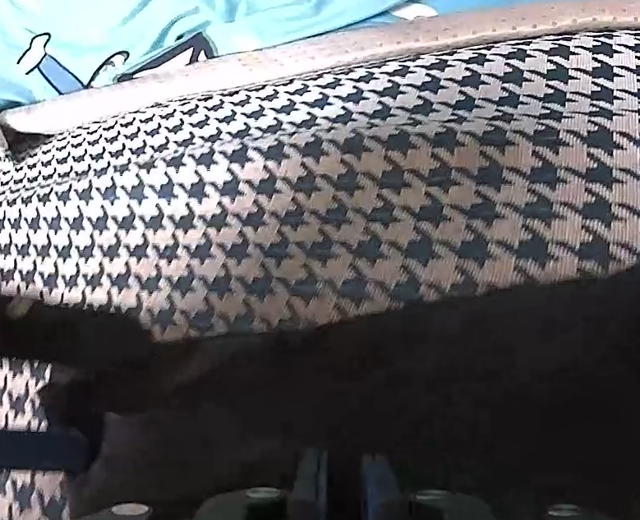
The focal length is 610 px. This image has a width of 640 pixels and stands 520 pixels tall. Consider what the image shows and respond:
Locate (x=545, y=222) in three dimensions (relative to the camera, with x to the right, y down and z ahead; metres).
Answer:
(0.094, -0.017, 0.243)

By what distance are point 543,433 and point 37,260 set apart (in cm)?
35.4

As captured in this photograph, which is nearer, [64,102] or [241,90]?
[241,90]

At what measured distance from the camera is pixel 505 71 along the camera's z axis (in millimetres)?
328

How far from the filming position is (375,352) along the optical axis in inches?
8.73

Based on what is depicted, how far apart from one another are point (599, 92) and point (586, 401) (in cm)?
19.0

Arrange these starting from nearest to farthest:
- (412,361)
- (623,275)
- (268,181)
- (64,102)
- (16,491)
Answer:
(623,275), (412,361), (16,491), (268,181), (64,102)

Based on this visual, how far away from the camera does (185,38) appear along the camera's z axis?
48.8 centimetres

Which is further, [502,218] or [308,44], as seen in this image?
[308,44]

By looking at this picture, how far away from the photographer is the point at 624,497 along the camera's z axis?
0.466 ft

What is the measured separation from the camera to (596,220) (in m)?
0.232

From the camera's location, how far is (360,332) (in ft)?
0.762

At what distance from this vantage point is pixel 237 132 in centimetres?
40.4

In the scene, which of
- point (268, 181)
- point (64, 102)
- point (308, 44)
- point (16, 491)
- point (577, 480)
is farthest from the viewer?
point (64, 102)

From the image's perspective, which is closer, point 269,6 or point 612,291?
point 612,291

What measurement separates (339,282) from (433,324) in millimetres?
61

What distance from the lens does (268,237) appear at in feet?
1.024

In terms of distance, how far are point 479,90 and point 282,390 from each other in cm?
20.5

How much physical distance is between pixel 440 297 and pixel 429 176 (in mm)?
75

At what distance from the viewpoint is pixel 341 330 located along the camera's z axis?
0.775ft

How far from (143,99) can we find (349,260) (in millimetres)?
311

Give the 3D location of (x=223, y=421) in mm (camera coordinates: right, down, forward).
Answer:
(-37, 61, 228)

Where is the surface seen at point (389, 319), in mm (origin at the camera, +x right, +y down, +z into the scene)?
(26, 23, 231)
